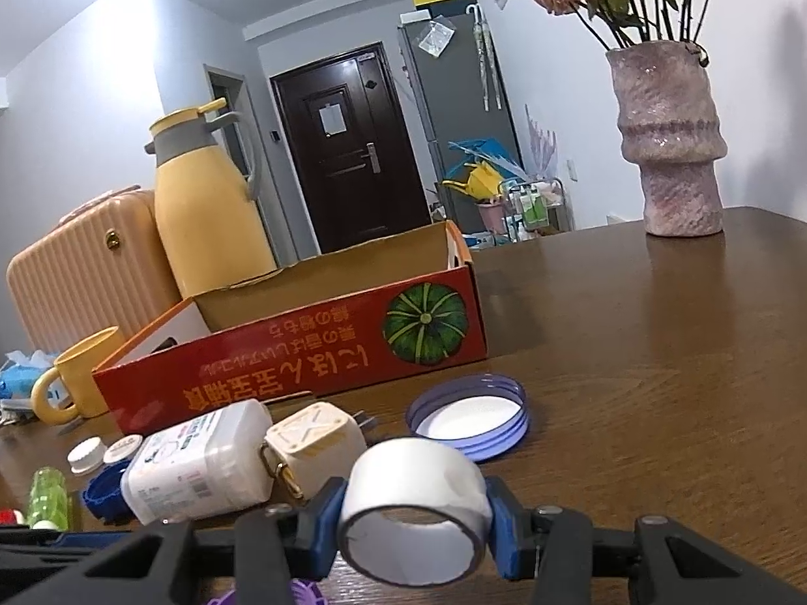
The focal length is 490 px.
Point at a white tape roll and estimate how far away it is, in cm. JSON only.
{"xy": [414, 540], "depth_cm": 13.9}
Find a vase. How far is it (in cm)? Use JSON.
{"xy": [667, 113], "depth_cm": 43.8}
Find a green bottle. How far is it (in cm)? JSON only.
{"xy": [48, 499], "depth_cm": 26.3}
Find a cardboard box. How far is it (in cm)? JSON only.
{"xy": [378, 311], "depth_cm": 33.2}
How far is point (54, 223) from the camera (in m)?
2.61
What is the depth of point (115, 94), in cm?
225.6
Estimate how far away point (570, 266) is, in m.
0.50
